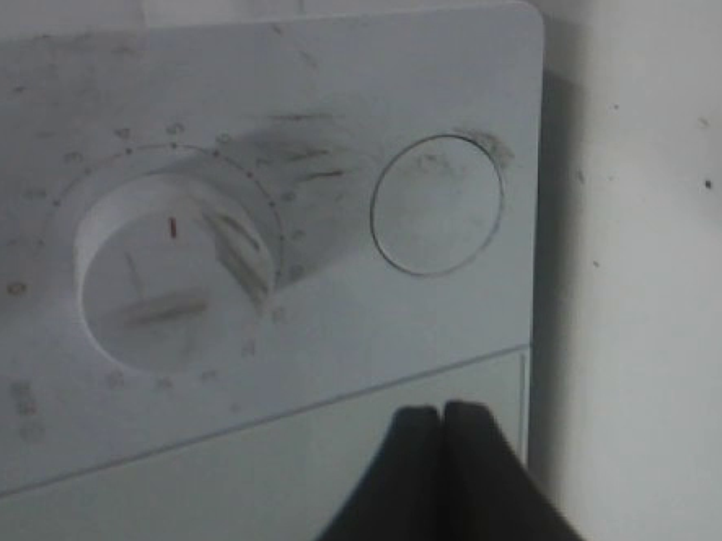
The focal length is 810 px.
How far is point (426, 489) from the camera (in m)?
0.092
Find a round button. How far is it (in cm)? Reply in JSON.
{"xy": [439, 194], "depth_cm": 19.3}
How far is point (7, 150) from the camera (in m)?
0.150
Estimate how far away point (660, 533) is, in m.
0.217
